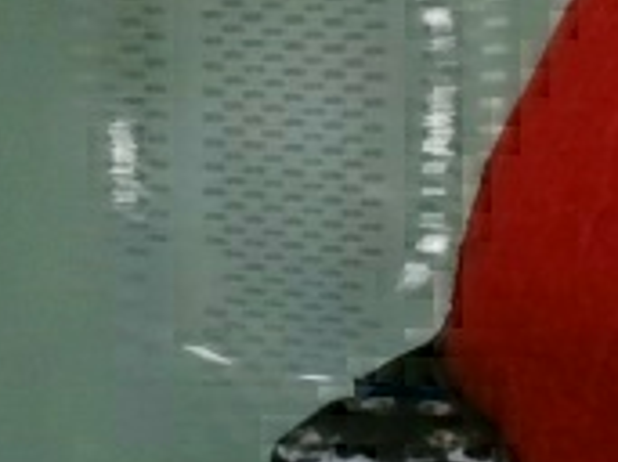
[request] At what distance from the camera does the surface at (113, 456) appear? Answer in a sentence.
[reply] It's roughly 13.8 inches from the lens.
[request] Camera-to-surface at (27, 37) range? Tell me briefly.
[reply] Somewhere near 14.2 inches.
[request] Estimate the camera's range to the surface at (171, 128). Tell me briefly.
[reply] Estimated at 14.0 inches.
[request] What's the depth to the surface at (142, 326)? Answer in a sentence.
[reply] The depth is 13.9 inches.
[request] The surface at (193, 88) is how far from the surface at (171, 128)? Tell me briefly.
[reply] About 0.6 inches apart.
